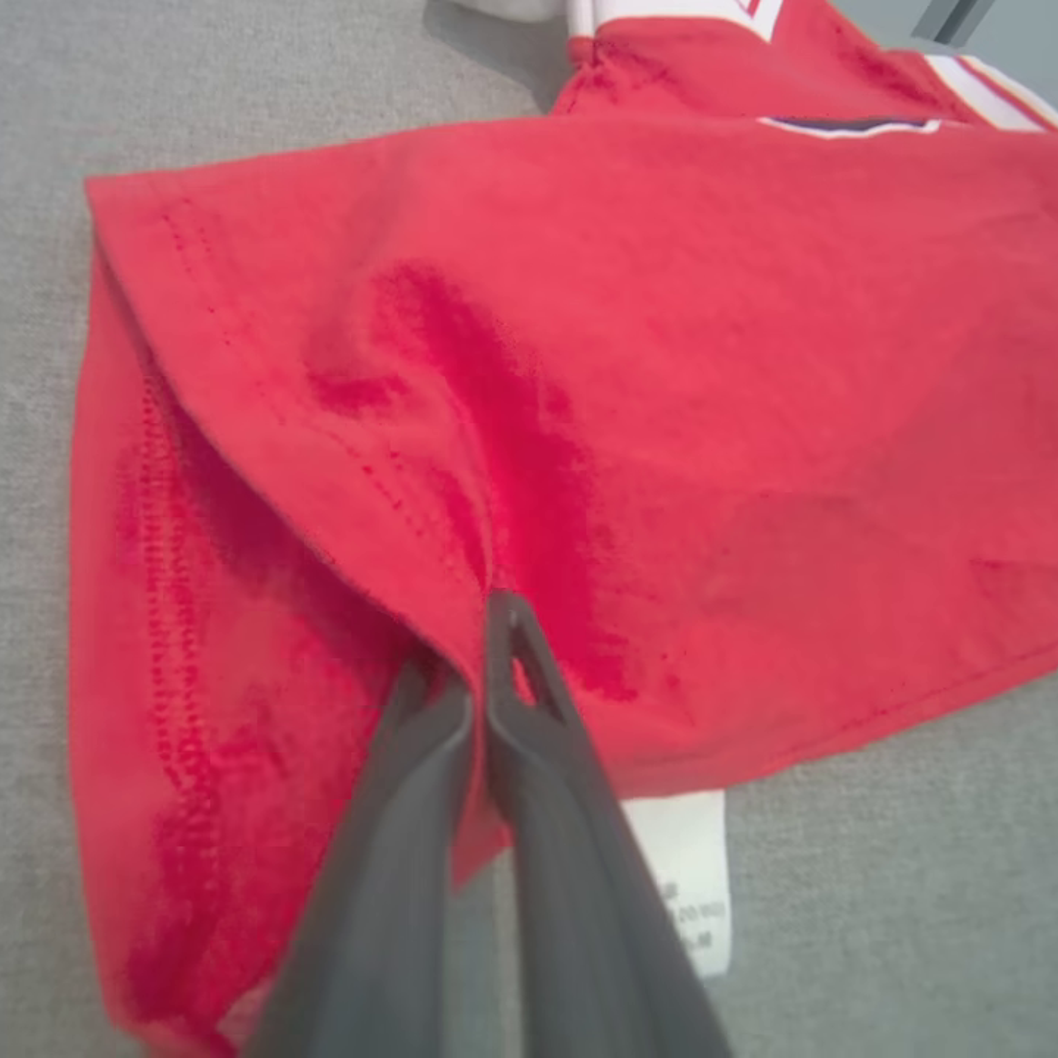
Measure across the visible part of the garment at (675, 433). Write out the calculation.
True span: about 14.2 cm
Opposite edges: (532, 120), (823, 754)
Span in the image = sqrt((823 - 532)^2 + (754 - 120)^2) = 698 px
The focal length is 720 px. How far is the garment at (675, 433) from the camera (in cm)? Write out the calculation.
Distance = focal length * true span / span in the image = 720 * 14.2 / 698 = 14.6 cm
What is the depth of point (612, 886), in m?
0.064
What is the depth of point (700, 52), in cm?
19.2
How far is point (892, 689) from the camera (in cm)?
14.3
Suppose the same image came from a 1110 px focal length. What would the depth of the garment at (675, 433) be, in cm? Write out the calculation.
Distance = focal length * true span / span in the image = 1110 * 14.2 / 698 = 22.6 cm
